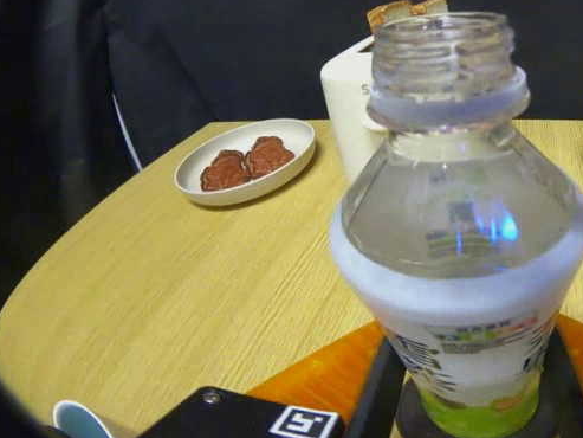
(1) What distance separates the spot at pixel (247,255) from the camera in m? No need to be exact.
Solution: Approx. 0.37 m.
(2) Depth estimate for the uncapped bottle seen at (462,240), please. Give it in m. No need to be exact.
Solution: Approx. 0.07 m.
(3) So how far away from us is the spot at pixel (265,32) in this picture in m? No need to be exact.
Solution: Approx. 0.61 m.
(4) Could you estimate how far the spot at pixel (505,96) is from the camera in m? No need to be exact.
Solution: Approx. 0.06 m.
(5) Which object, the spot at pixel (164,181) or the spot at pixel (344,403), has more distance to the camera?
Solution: The spot at pixel (164,181).
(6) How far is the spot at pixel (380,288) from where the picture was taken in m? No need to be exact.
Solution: Approx. 0.08 m.
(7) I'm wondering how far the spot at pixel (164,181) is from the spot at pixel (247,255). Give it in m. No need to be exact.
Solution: Approx. 0.29 m.
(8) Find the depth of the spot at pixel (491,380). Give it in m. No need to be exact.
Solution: Approx. 0.09 m.
